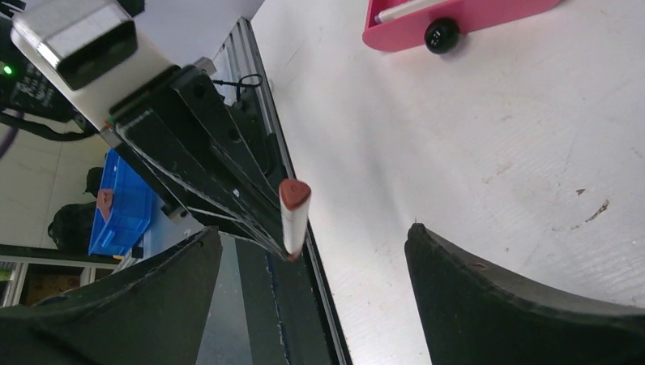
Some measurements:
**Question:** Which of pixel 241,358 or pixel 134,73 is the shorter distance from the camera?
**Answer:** pixel 134,73

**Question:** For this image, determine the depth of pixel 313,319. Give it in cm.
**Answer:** 37 cm

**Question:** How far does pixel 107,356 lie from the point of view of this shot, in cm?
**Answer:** 7 cm

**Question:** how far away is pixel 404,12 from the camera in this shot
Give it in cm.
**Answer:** 35 cm

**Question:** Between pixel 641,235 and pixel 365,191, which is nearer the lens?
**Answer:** pixel 641,235

